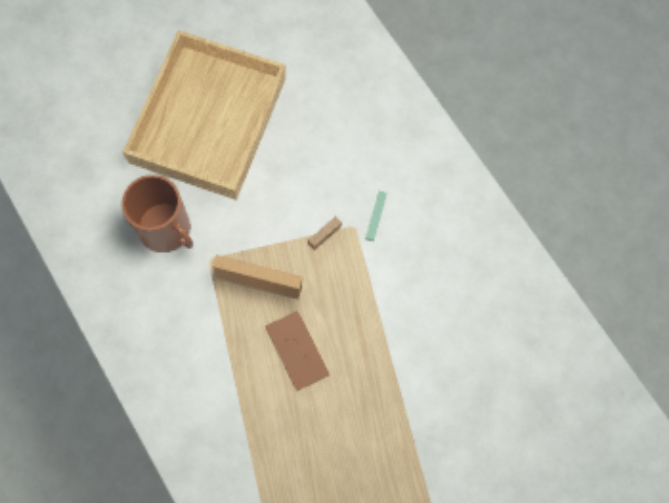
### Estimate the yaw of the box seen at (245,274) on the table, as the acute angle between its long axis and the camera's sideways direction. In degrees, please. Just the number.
14

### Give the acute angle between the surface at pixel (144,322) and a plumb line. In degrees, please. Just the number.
90

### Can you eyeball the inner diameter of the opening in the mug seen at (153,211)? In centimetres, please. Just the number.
8.4

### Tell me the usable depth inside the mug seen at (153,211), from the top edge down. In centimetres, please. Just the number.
11.5

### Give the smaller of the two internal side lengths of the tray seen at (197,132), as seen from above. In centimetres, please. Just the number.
19.2

